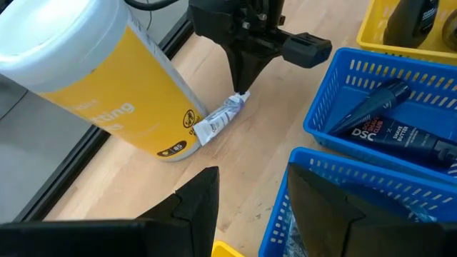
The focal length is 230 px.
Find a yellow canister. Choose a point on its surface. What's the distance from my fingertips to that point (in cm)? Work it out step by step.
Where the fingertips would meet: at (251, 171), depth ~ 11.0 cm
Yellow canister: at (81, 54), depth ~ 15.7 cm
Ahead = object depth - fingertip depth = 15.7 - 11.0 = 4.7 cm
Right of the fingertips ~ -11.2 cm
Down from the fingertips ~ -7.1 cm
Straight-line distance = sqrt(ahead**2 + right**2 + down**2) = sqrt(4.7**2 + (-11.2)**2 + (-7.1)**2) = 14.1 cm
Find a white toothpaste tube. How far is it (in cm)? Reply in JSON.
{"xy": [208, 128], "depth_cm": 30.3}
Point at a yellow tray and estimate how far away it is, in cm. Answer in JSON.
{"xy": [432, 52], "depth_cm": 23.1}
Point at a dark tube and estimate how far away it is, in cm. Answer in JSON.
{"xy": [383, 134], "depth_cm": 24.8}
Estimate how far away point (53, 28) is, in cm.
15.6
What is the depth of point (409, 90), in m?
0.25
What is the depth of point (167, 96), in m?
0.24
